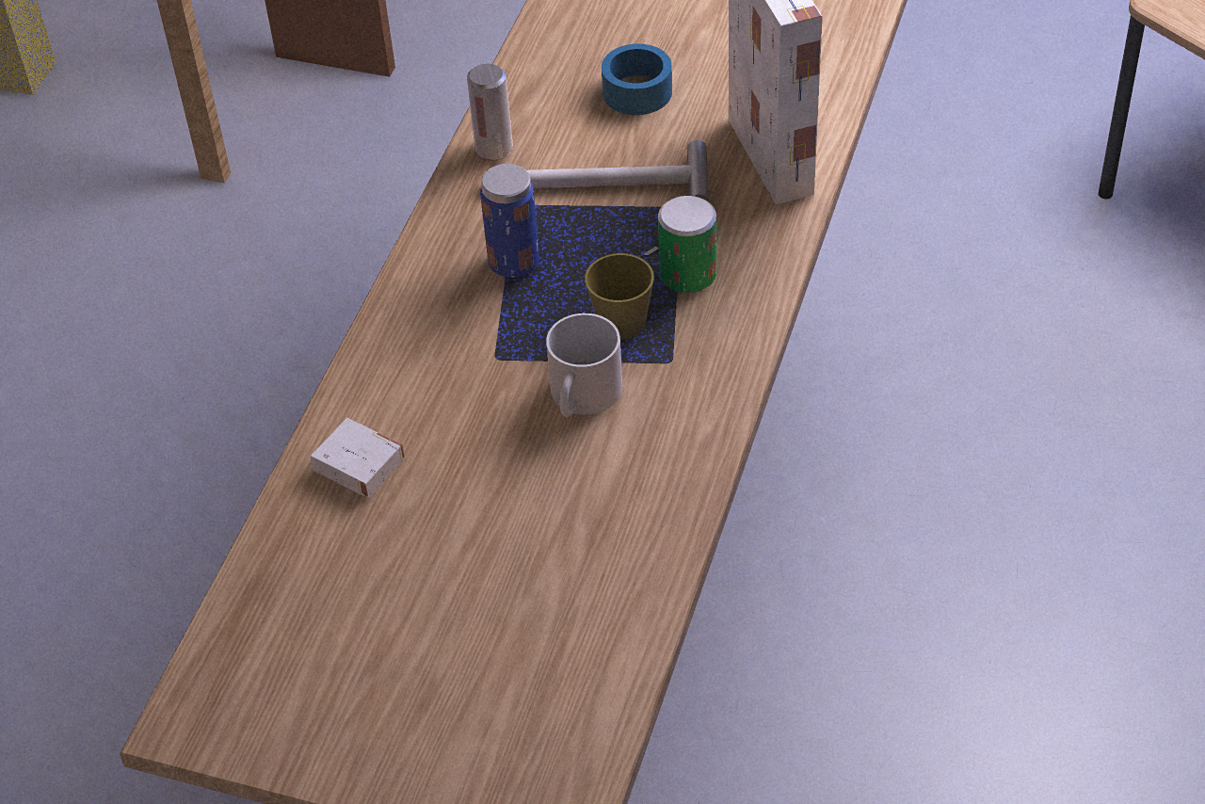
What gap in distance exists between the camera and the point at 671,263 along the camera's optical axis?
105.10 inches

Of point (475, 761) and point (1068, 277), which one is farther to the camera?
point (1068, 277)

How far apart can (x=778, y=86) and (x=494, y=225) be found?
0.403 m

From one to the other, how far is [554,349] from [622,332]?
4.25 inches

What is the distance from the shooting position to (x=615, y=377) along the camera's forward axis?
2.552 m

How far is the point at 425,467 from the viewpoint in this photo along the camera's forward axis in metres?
2.528

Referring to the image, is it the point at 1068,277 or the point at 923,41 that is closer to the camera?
the point at 1068,277

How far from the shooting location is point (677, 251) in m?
2.649

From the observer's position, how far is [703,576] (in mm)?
2416

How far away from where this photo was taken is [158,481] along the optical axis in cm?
365.1

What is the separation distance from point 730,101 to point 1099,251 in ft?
4.237

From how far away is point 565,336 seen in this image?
101.73 inches

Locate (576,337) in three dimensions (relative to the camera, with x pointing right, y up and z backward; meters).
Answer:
(-0.032, 0.080, -2.594)

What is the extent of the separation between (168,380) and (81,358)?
0.181 m

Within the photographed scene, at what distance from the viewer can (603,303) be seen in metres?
2.598

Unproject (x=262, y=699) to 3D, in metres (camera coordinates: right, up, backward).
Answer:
(-0.377, -0.329, -2.314)

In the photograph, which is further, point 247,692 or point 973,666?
point 973,666
